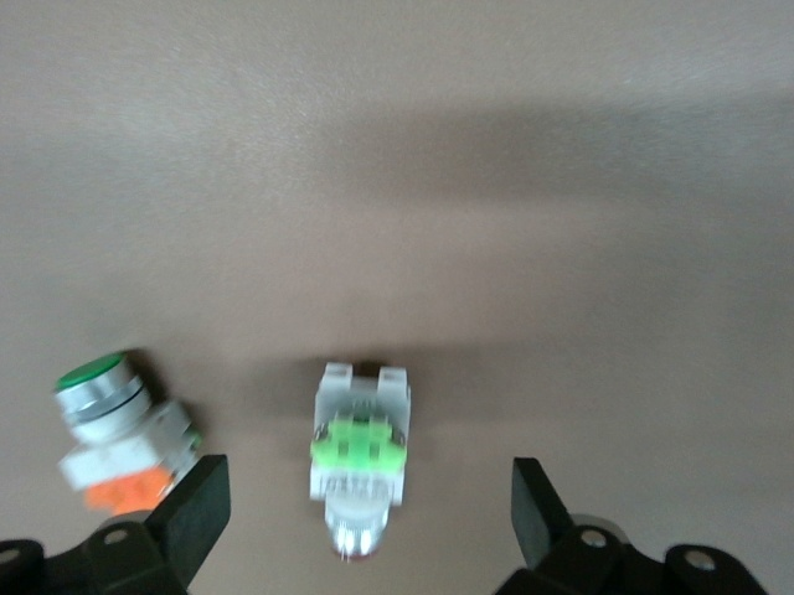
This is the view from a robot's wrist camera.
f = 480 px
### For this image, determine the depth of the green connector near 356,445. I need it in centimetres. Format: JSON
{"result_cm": 18.2}

